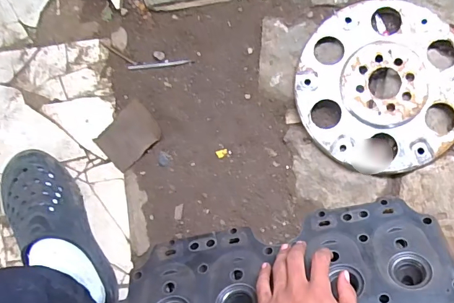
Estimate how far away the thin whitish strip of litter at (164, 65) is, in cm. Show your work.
Opposite edges: (127, 68), (192, 61)
Physical size ~ 10.7 cm
Size in the image = sqrt((192 - 127)**2 + (68 - 61)**2) = 65 px
Focal length ~ 420 px
Distance from the camera = focal length * physical size / size in the image = 420 * 10.7 / 65 = 69.1 cm
